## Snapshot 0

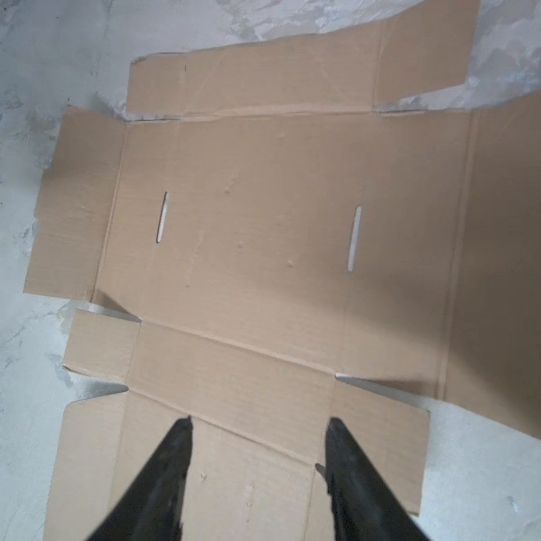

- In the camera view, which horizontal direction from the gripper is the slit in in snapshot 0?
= right
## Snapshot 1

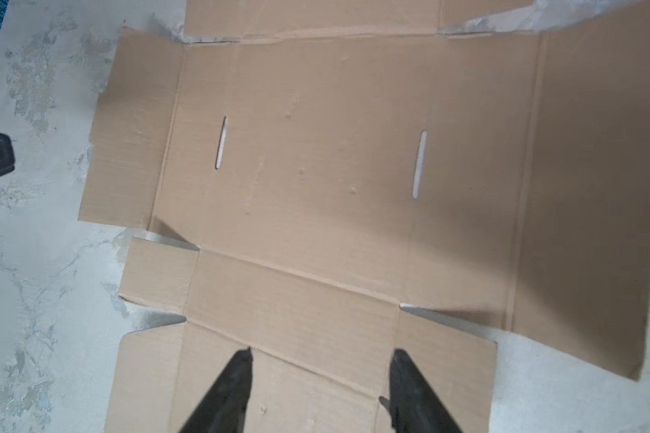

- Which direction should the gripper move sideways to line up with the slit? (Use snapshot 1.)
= right
